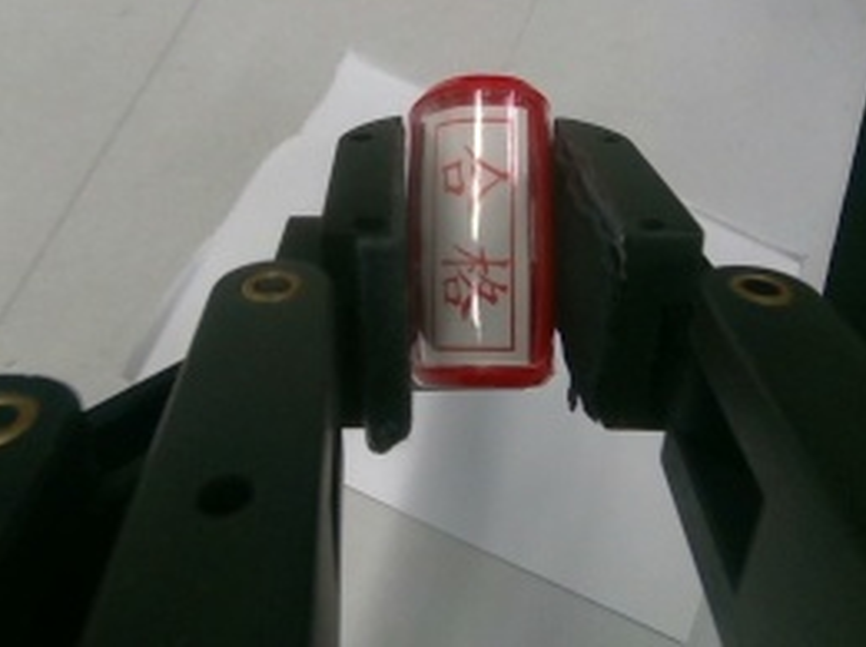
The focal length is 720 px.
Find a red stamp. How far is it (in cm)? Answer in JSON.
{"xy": [482, 240], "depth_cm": 10.4}
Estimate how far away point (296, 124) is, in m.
0.20
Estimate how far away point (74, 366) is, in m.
0.18
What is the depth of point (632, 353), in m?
0.09
